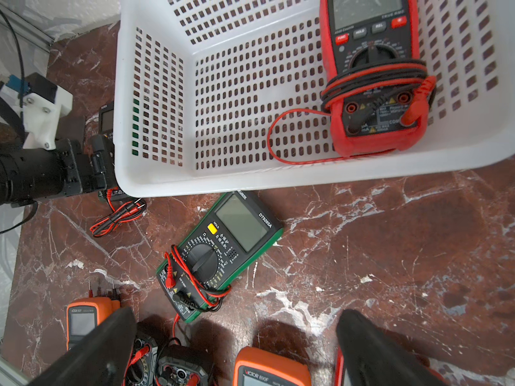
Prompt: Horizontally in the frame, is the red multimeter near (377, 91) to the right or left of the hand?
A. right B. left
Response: A. right

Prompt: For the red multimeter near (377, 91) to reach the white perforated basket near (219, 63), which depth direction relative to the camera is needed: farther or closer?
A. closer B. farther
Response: B. farther

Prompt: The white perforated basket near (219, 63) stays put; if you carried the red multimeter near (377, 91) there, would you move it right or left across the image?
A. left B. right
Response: A. left

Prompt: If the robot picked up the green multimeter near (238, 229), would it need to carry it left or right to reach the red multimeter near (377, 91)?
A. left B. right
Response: B. right

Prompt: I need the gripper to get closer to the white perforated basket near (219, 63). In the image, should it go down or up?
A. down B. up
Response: B. up

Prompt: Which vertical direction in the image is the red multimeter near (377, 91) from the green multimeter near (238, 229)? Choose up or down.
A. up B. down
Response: A. up

